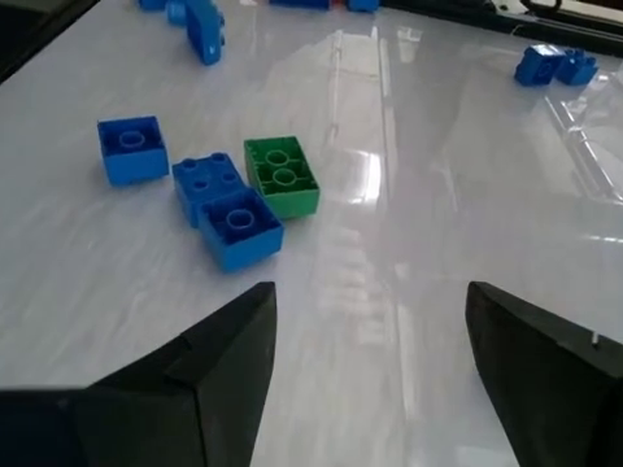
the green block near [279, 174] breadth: 3 centimetres
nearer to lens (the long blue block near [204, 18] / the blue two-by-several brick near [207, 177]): the blue two-by-several brick
